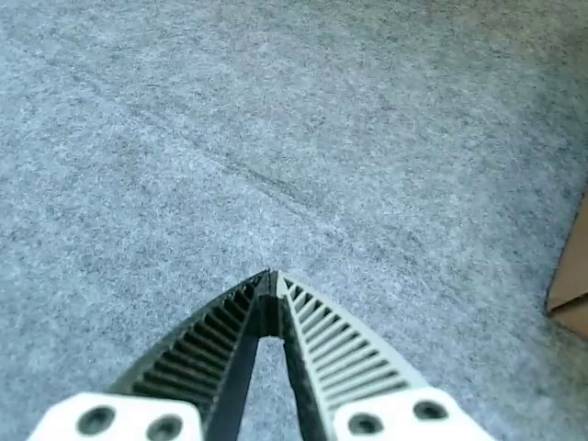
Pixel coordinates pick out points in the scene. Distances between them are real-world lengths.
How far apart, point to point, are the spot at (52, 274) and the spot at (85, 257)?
Approximately 0.013 m.
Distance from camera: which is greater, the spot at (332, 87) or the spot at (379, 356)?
The spot at (332, 87).
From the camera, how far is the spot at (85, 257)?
Approximately 0.161 m.
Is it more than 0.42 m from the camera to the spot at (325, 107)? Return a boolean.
False
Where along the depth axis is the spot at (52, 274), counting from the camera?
Approximately 0.156 m.
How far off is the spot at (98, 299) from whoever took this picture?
Approximately 0.155 m.
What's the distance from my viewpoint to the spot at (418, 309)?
Approximately 0.169 m.
